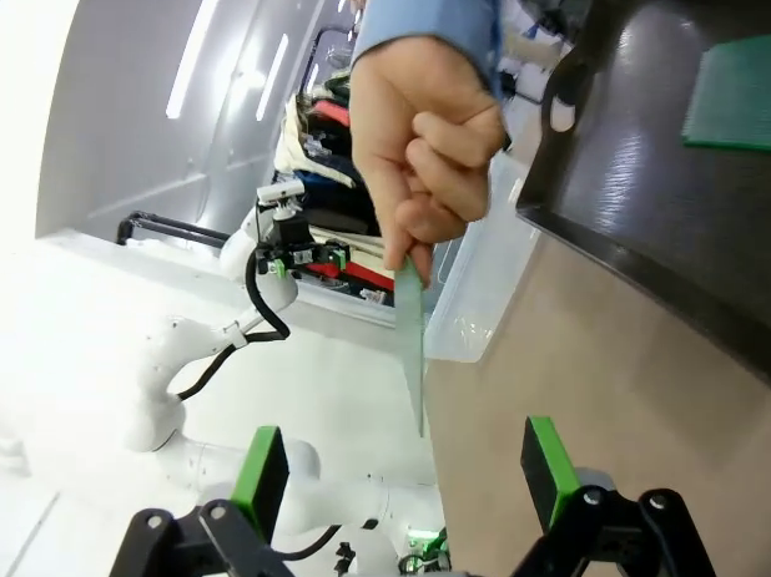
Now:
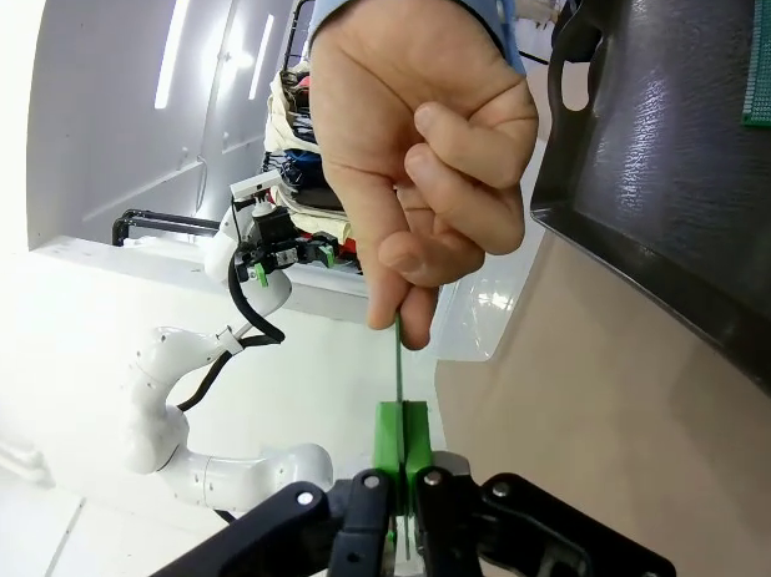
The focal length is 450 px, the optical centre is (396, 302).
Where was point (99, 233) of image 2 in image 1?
[103, 231]
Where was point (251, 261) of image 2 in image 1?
[271, 256]
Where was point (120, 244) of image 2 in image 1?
[123, 244]
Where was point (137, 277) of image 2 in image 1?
[139, 276]
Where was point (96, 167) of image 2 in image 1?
[107, 167]
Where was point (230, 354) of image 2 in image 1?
[234, 347]
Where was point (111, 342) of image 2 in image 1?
[106, 337]
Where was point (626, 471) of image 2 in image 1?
[591, 436]
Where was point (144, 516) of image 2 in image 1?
[117, 516]
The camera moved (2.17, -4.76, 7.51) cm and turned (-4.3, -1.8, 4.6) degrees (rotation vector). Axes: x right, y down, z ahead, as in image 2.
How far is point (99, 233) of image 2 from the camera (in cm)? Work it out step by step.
Same point in image 1: (103, 231)
Lens distortion: too large to triangulate
Depth ≈ 232.0 cm
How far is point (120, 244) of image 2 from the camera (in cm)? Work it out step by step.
Same point in image 1: (123, 244)
Lens distortion: too large to triangulate
Depth ≈ 193.8 cm
